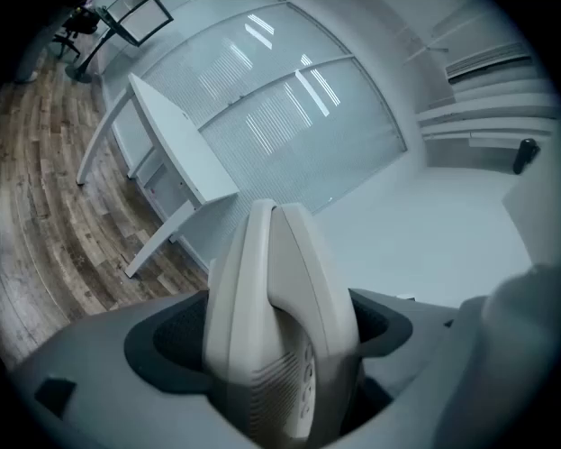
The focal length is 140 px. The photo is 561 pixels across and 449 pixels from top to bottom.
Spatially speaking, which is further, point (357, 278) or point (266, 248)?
point (357, 278)

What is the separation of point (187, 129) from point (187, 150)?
12.44 inches

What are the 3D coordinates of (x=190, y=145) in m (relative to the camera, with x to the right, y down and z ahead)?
(-0.451, -0.397, 0.553)

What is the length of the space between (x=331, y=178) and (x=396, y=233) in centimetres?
88.3

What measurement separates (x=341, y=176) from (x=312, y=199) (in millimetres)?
320

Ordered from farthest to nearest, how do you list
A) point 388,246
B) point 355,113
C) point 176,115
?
point 388,246 > point 355,113 > point 176,115

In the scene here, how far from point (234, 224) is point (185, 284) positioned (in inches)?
25.13

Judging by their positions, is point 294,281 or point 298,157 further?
point 298,157

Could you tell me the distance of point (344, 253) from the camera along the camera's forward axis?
46.15 inches

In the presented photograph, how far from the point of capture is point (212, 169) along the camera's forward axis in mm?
701

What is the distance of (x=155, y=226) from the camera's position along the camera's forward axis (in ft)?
3.032

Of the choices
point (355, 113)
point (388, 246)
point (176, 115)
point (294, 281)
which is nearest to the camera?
point (294, 281)

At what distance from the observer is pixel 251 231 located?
0.283 feet

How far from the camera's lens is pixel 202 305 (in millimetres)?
71

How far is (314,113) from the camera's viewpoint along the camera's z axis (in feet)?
2.907

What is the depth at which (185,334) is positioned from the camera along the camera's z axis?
0.170 ft

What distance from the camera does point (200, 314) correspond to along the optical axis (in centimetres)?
6.8

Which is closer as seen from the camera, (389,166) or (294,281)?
(294,281)

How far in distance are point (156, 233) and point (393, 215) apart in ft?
5.655

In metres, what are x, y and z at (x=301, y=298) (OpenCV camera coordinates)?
(0.010, 0.036, 0.060)

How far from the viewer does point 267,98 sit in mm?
835

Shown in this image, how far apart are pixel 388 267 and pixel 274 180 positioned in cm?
146.4

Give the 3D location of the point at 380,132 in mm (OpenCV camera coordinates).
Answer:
(913, -845, 935)
